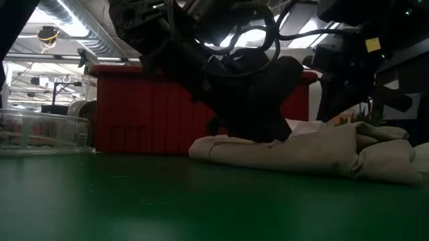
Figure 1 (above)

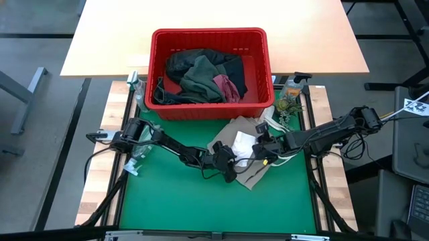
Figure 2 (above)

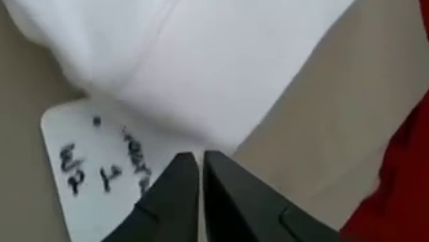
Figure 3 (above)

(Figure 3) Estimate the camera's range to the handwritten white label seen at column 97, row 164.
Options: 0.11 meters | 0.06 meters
0.11 meters
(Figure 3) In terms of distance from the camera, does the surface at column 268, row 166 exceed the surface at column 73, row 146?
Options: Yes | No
Yes
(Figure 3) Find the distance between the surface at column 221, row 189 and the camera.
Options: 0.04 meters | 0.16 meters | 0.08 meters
0.08 meters
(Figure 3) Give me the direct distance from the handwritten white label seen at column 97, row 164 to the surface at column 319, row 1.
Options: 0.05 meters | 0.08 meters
0.08 meters
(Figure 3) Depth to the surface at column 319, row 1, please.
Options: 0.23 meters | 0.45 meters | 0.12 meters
0.12 meters
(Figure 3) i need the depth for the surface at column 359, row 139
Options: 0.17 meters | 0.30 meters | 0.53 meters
0.17 meters
